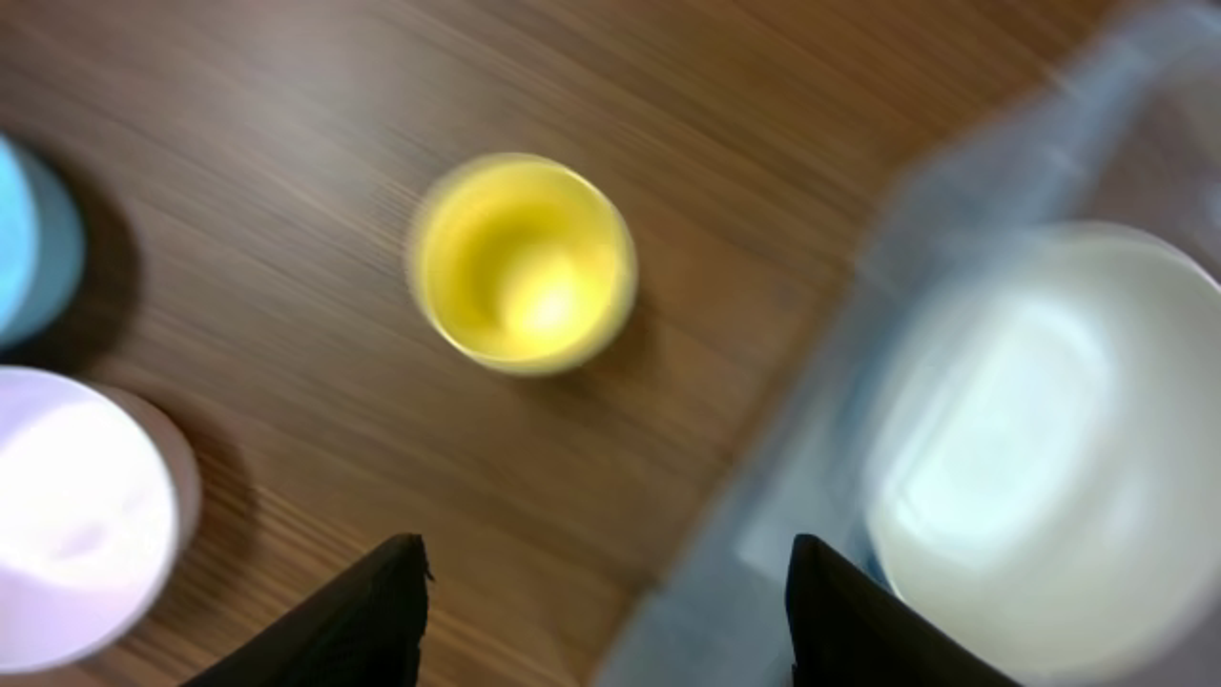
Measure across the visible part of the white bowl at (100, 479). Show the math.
True span ≈ 10.7 cm
Opposite edges: (100, 388), (100, 647)
Apparent span = 647 − 388 = 259 px
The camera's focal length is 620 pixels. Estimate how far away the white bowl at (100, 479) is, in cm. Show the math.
Distance = focal length × true span / apparent span = 620 × 10.7 / 259 = 25.6 cm
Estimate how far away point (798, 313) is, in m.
0.33
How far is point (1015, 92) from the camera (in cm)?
34.0
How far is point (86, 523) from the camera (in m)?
0.28
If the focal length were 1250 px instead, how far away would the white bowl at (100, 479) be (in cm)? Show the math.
Distance = focal length × true span / apparent span = 1250 × 10.7 / 259 = 51.6 cm
